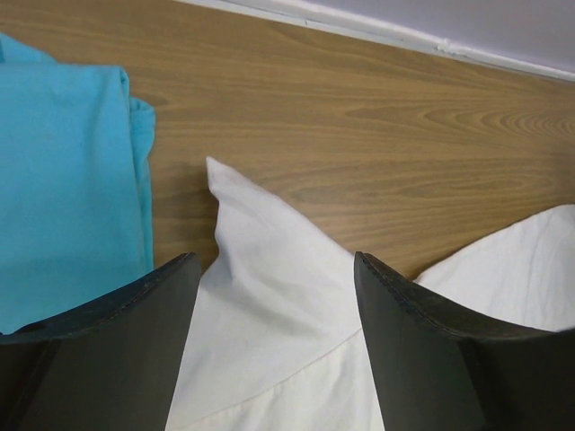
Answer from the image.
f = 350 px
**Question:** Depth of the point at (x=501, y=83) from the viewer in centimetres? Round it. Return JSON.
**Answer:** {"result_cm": 41}

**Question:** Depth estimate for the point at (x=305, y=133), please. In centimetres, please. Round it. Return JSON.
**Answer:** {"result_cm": 28}

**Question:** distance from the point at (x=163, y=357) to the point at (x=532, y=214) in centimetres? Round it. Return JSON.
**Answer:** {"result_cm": 47}

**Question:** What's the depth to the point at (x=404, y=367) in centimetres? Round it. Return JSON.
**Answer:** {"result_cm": 9}

